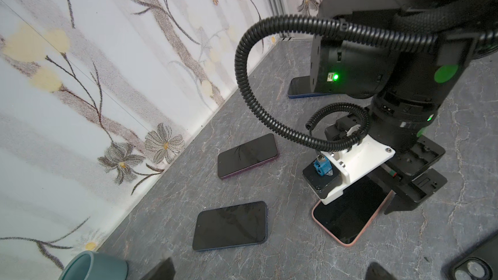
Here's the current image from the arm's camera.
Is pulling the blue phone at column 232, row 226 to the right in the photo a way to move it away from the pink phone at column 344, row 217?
no
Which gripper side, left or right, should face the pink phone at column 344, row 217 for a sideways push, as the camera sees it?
right
